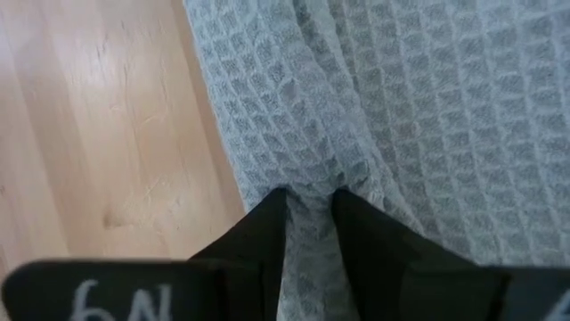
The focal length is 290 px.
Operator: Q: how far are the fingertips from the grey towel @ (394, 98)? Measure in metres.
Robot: 0.049 meters
